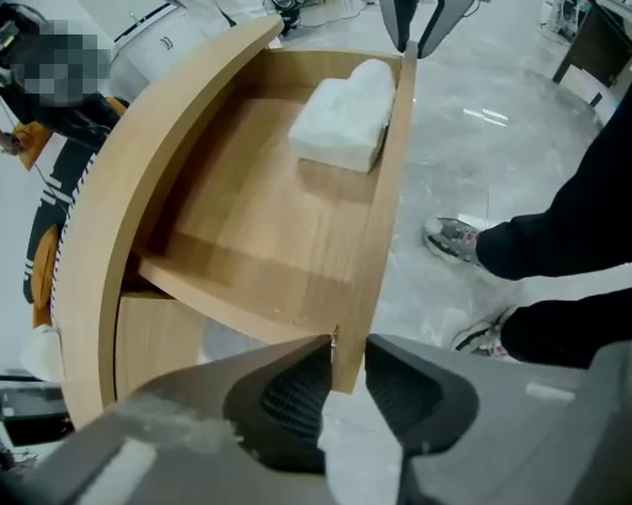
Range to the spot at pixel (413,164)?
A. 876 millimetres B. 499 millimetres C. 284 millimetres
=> B.
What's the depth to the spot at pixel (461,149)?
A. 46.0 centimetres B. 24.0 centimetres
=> A.
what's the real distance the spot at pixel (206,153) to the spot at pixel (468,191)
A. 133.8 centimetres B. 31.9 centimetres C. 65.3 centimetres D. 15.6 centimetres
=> C.
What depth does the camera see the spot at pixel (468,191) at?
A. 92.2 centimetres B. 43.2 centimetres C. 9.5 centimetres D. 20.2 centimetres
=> B.
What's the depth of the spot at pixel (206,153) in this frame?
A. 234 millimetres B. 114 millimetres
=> A.
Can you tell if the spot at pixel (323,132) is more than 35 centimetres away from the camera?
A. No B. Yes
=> A.
